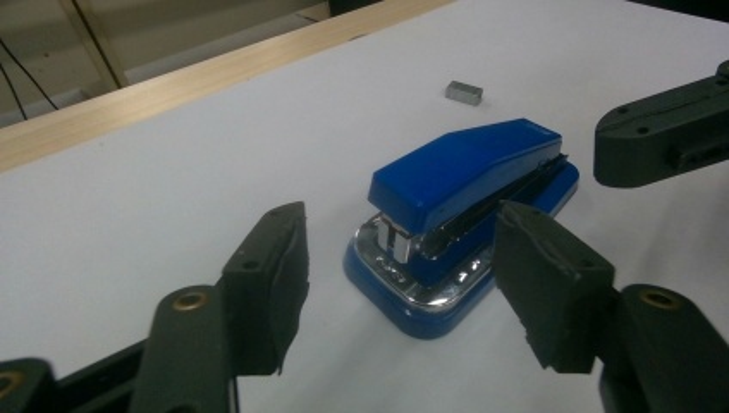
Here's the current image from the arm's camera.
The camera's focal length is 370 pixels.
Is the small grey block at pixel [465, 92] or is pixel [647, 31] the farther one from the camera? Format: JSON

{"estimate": "pixel [647, 31]"}

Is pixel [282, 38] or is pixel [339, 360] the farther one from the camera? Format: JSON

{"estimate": "pixel [282, 38]"}

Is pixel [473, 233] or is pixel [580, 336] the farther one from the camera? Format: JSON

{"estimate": "pixel [473, 233]"}

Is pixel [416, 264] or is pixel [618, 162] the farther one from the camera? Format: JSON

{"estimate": "pixel [416, 264]"}

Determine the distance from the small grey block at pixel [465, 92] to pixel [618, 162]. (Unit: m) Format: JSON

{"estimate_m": 0.158}

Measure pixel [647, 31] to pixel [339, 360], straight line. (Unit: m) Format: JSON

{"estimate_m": 0.412}

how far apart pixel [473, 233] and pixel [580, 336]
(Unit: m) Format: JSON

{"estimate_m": 0.088}

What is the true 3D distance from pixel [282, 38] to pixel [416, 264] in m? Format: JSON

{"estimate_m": 0.332}

